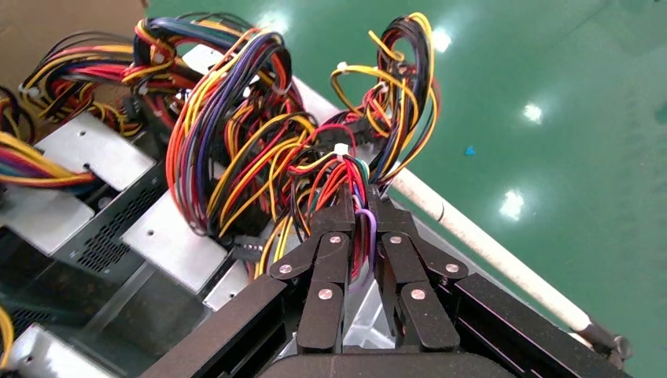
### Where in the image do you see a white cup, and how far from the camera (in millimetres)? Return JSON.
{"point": null, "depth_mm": null}

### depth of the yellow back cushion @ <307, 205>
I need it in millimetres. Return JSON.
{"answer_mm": null}

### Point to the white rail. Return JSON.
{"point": [471, 237]}

